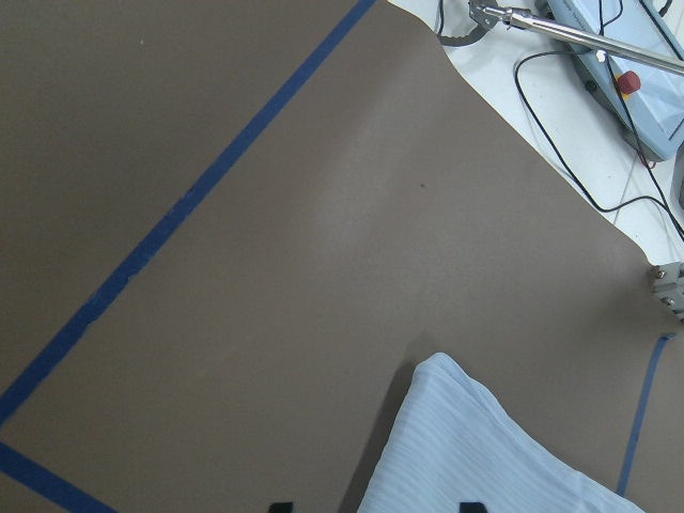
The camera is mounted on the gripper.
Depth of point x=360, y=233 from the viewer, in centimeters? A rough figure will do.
That's 35 centimeters.
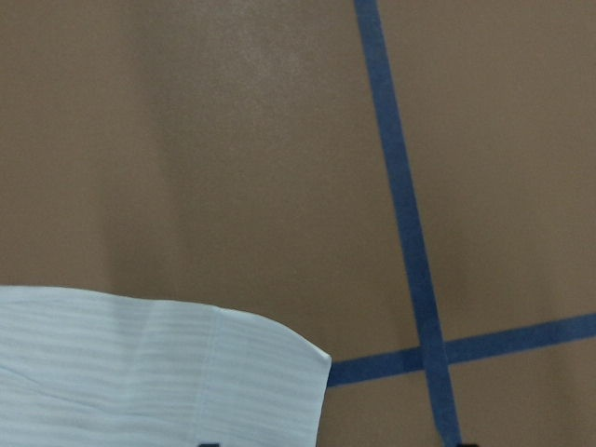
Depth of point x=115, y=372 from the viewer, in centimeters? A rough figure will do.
That's 18 centimeters.
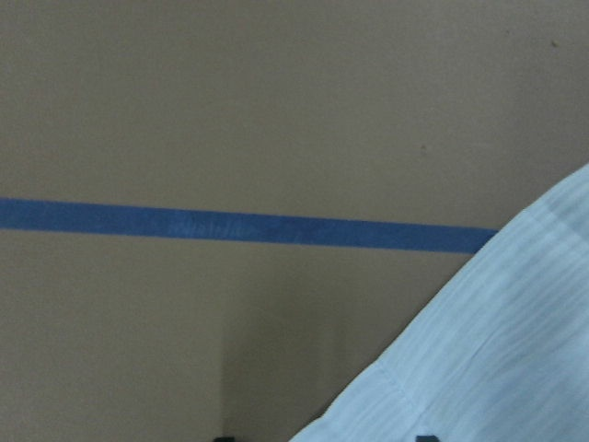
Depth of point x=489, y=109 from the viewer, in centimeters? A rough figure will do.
That's 17 centimeters.
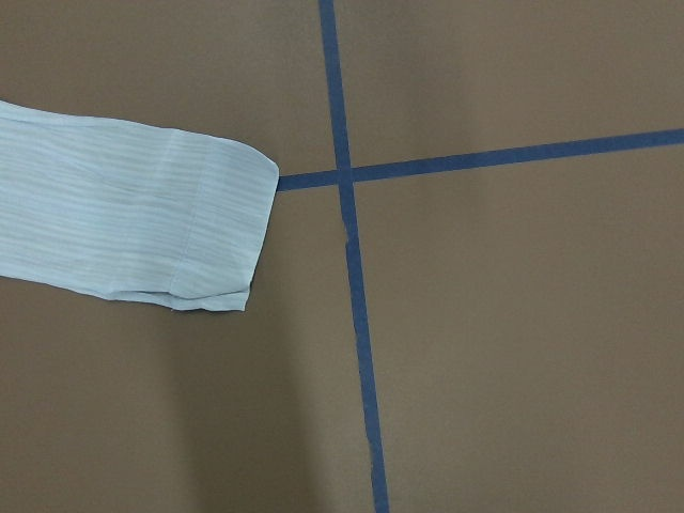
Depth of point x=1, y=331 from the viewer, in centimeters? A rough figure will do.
That's 35 centimeters.
